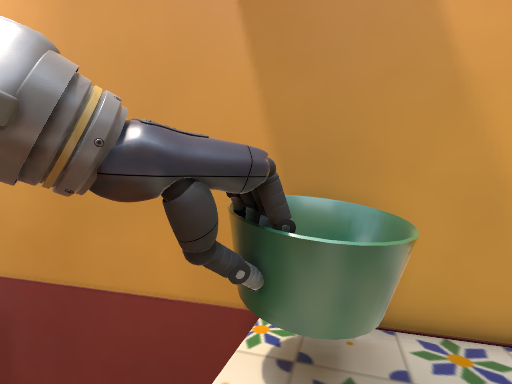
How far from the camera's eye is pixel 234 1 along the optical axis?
0.433m

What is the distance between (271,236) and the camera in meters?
0.187

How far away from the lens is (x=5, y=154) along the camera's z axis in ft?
0.346

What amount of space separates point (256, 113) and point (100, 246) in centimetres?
39.1

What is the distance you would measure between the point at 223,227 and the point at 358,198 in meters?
0.210

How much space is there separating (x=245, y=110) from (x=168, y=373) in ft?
1.512

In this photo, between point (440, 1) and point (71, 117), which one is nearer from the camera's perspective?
point (71, 117)

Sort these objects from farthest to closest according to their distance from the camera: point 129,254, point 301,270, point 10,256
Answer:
1. point 10,256
2. point 129,254
3. point 301,270

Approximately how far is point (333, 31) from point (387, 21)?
70 mm

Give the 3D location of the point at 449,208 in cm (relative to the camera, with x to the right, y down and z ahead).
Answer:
(24.1, 2.1, 33.4)

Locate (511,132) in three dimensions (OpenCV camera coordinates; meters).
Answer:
(0.300, -0.070, 0.315)

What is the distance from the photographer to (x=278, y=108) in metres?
0.407

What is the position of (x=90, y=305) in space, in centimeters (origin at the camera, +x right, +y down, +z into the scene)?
(-32.0, 22.0, 51.8)

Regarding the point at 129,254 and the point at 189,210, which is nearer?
the point at 189,210

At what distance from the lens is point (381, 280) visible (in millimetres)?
190

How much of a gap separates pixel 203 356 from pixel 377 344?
27.4cm

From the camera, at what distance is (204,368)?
17.18 inches

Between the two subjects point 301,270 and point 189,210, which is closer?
point 189,210

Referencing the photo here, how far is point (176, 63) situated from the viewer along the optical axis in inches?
18.41

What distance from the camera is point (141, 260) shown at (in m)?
0.486

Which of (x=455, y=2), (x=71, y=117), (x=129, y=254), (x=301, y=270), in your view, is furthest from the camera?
(x=129, y=254)

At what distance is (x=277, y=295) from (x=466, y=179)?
29.0cm

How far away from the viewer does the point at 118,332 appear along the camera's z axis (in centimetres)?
49.5
